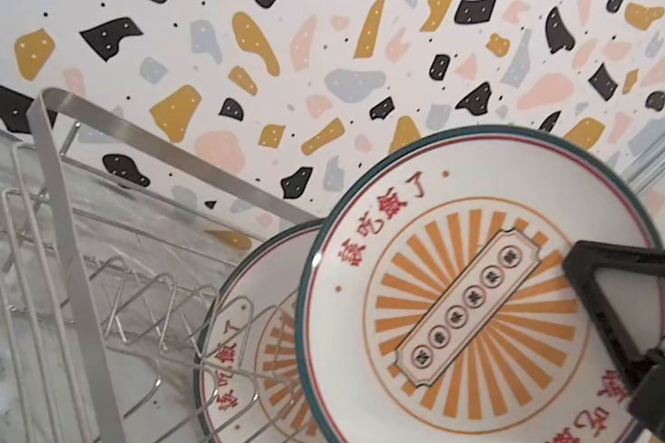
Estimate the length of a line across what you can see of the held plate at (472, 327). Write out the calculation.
Physical size: about 9.0 cm
Opposite edges: (407, 376), (527, 237)
Apparent size = sqrt((527 - 407)^2 + (376 - 237)^2) = 184 px
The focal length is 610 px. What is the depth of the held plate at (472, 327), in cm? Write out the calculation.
Distance from the camera = focal length * physical size / apparent size = 610 * 9.0 / 184 = 29.8 cm
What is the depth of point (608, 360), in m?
0.278
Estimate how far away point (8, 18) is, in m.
0.465
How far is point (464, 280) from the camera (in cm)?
31.1
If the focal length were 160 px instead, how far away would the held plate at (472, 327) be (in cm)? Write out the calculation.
Distance from the camera = focal length * physical size / apparent size = 160 * 9.0 / 184 = 7.8 cm
